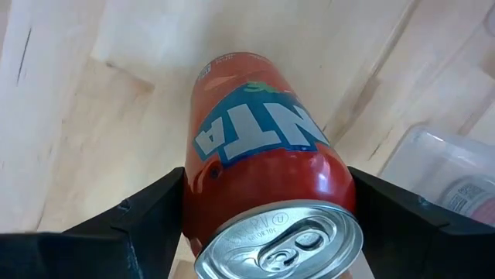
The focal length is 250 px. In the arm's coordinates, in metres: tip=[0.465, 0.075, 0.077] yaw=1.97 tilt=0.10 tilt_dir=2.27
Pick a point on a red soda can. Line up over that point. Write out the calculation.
Red soda can: pixel (272, 228)
Where the gripper would land: (269, 181)
Offset right in the image ≈ -0.007 m
Offset up in the image ≈ 0.005 m, after correcting for the viewing angle (in raw pixels, the point is below the landing spot)
Image right, in the arm's axes = (cos(yaw), sin(yaw)) = (cos(1.97), sin(1.97)) = (-0.389, 0.921)
Image up, in the arm's axes = (-sin(yaw), cos(yaw)) = (-0.921, -0.389)
Move = offset right × image right + offset up × image up = -0.007 × (-0.389, 0.921) + 0.005 × (-0.921, -0.389) = (-0.002, -0.008) m
Goal = tip + move = (0.465, 0.075) + (-0.002, -0.008) = (0.463, 0.067) m
Length of the move = √((-0.002)² + (-0.008)²) = 0.008 m
Lined up to begin with (within 0.02 m)? 0.008 < 0.02, so yes
